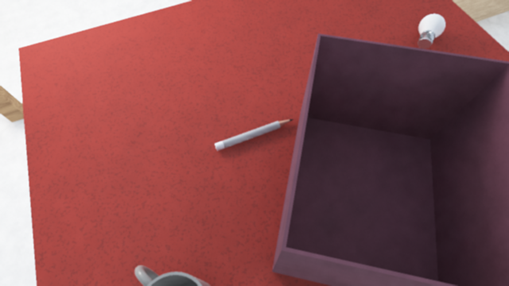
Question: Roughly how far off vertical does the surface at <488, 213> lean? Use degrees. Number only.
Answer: 0

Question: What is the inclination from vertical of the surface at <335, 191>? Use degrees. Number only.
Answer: 90

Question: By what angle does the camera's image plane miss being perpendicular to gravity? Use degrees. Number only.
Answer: 28

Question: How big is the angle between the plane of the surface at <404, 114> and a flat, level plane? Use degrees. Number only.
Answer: 90

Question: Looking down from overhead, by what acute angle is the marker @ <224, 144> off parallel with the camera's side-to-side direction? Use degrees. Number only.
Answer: 23

